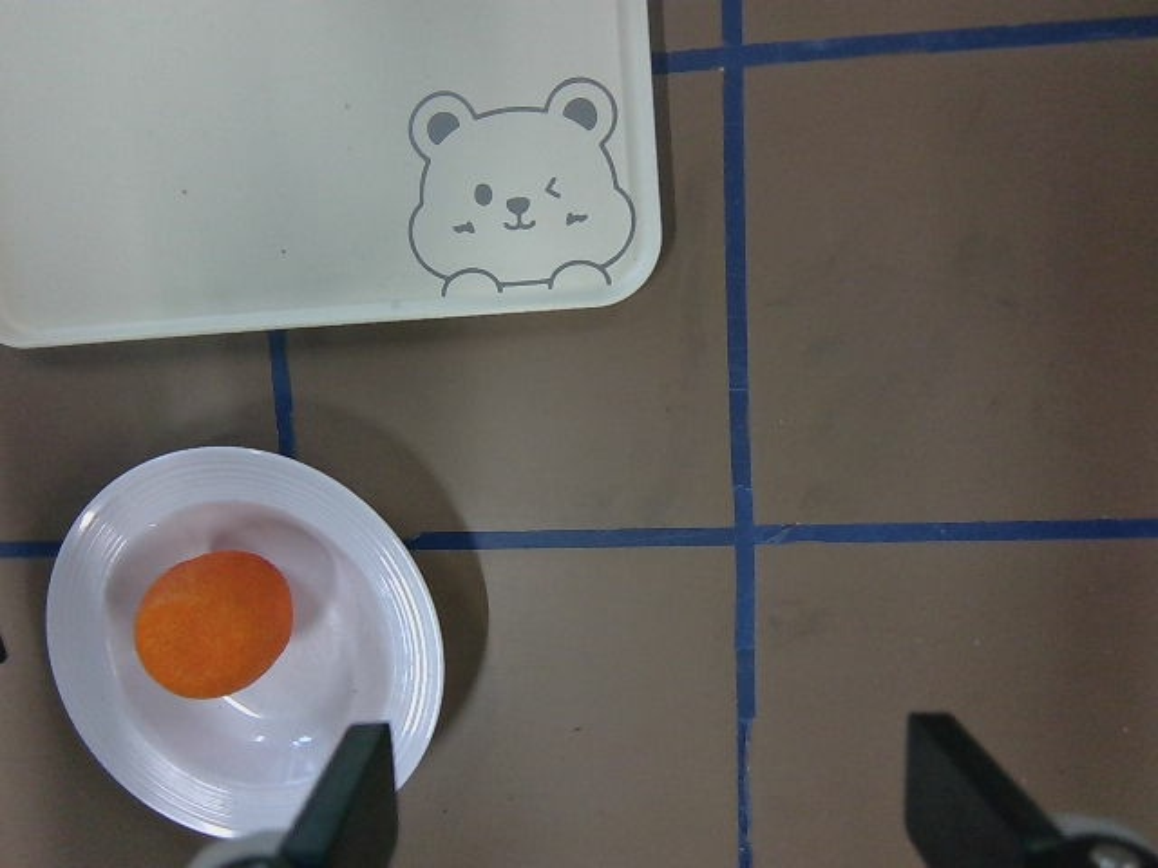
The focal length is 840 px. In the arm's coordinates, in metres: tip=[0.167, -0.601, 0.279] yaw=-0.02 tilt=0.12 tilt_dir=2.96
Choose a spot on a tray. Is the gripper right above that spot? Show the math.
Tray: pixel (223, 163)
Spot straight below the gripper: (669, 491)
Gap right in the picture ~ -0.231 m
Gap up in the picture ~ 0.177 m
Picture right, in the arm's axes = (cos(yaw), sin(yaw)) = (cos(-0.02), sin(-0.02)) = (1.000, -0.020)
Picture up, in the arm's axes = (-sin(yaw), cos(yaw)) = (0.020, 1.000)
Move = gap right * picture right + gap up * picture up = -0.231 * (1.000, -0.020) + 0.177 * (0.020, 1.000) = (-0.227, 0.182) m
New position = tip + move = (0.167, -0.601) + (-0.227, 0.182) = (-0.060, -0.419) m
Distance to move = sqrt((-0.227)**2 + 0.182**2) = 0.291 m
Lined up (within 0.02 m)? 0.291 >= 0.02, so no
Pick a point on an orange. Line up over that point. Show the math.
Orange: pixel (214, 619)
Spot straight below the gripper: (669, 491)
Gap right in the picture ~ -0.221 m
Gap up in the picture ~ -0.051 m
Picture right, in the arm's axes = (cos(yaw), sin(yaw)) = (cos(-0.02), sin(-0.02)) = (1.000, -0.020)
Picture up, in the arm's axes = (-sin(yaw), cos(yaw)) = (0.020, 1.000)
Move = gap right * picture right + gap up * picture up = -0.221 * (1.000, -0.020) + (-0.051) * (0.020, 1.000) = (-0.222, -0.047) m
New position = tip + move = (0.167, -0.601) + (-0.222, -0.047) = (-0.055, -0.648) m
Distance to move = sqrt((-0.222)**2 + (-0.047)**2) = 0.227 m
Already lined up (within 0.02 m)? 0.227 >= 0.02, so no
